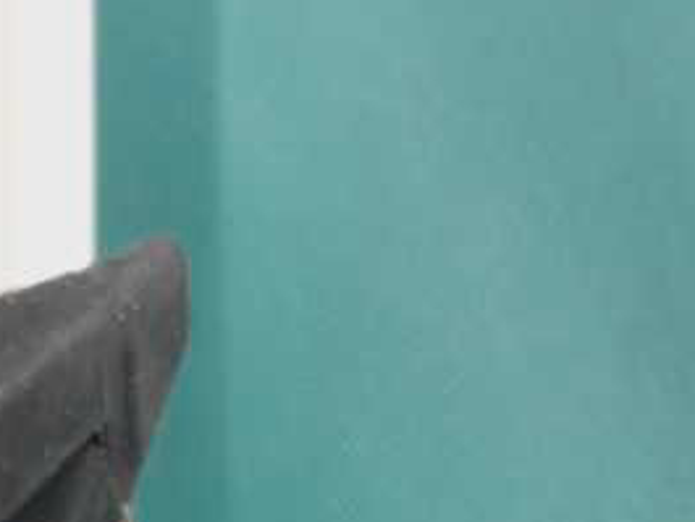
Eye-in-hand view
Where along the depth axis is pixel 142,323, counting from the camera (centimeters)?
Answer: 15.7 cm
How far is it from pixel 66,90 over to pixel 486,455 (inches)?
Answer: 3.3 in
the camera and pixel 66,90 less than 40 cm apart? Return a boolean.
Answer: True
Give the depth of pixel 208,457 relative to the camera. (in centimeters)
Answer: 26.4 cm
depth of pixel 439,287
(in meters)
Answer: 0.268 m
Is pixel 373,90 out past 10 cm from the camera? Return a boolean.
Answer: True
